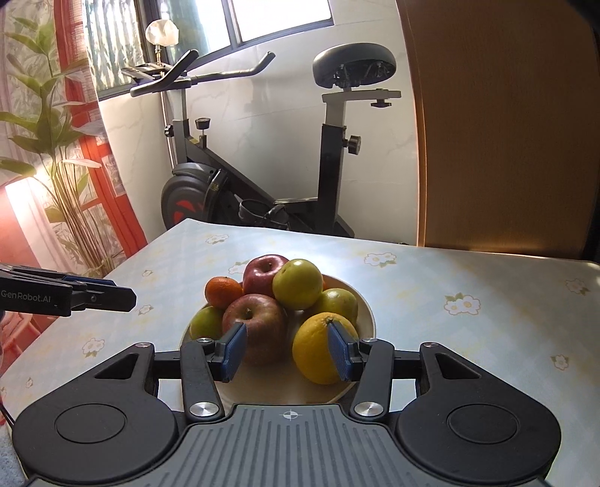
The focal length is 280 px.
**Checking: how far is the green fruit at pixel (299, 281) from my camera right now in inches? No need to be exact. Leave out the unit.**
10

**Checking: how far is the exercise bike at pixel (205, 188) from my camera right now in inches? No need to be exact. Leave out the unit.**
39

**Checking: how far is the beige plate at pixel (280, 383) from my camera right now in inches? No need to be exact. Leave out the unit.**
9

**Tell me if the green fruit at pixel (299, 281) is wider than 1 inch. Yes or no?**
yes

